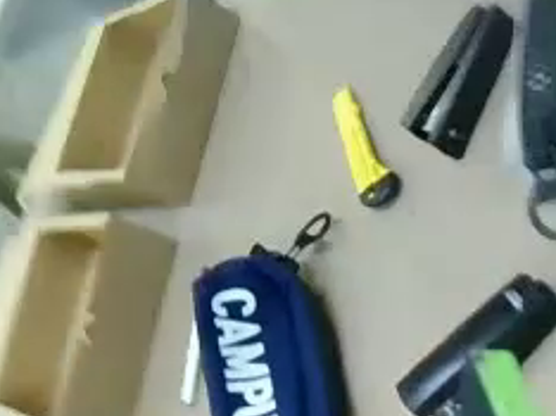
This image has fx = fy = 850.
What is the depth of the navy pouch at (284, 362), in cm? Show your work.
Real size ≈ 10.6 cm
Edges: (203, 370), (338, 358)
Size in the image = √((338 - 203)² + (370 - 358)²) = 136 px
Depth = focal length × real size / size in the image = 850 × 10.6 / 136 = 66.2 cm
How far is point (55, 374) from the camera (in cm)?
101.2
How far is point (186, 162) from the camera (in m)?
0.929
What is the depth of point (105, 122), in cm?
109.4
